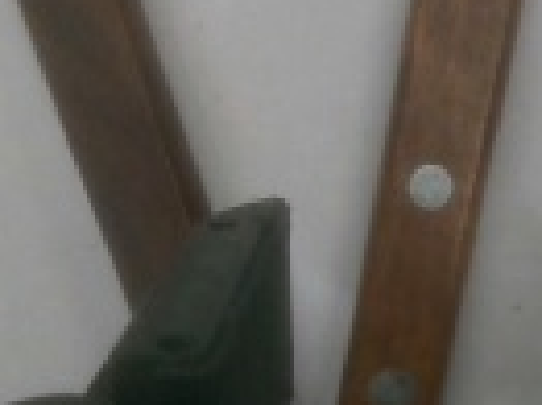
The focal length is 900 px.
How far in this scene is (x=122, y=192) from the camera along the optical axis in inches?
5.03

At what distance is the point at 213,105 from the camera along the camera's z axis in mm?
136

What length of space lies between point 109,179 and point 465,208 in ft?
0.160

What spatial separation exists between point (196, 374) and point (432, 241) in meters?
0.057

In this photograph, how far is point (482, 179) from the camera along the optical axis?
0.119 metres

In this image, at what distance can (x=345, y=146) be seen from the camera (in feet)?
0.433

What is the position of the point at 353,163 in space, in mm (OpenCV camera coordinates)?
(12, -6, 132)

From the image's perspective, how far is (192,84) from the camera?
0.137 meters

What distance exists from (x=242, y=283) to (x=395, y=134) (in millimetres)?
47

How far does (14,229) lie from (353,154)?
0.169 ft

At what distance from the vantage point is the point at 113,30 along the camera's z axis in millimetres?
130

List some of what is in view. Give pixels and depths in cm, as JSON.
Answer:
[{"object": "wooden-handled knife", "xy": [440, 154], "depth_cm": 11.9}]

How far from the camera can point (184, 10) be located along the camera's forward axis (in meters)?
0.138

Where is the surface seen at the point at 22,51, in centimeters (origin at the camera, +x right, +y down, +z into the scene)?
(-3.7, -2.3, 14.2)

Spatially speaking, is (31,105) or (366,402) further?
(31,105)

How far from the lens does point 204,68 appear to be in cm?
13.7
